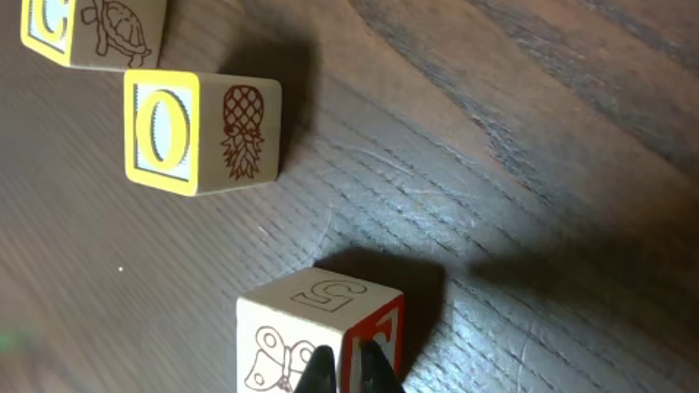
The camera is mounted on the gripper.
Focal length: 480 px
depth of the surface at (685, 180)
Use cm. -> about 8.8 cm
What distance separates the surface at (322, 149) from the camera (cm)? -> about 12.8 cm
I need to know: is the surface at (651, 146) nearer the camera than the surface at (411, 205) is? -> yes
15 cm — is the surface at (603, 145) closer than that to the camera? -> yes
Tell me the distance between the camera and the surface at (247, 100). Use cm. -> about 12.1 cm
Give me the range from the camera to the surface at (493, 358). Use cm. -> about 11.1 cm
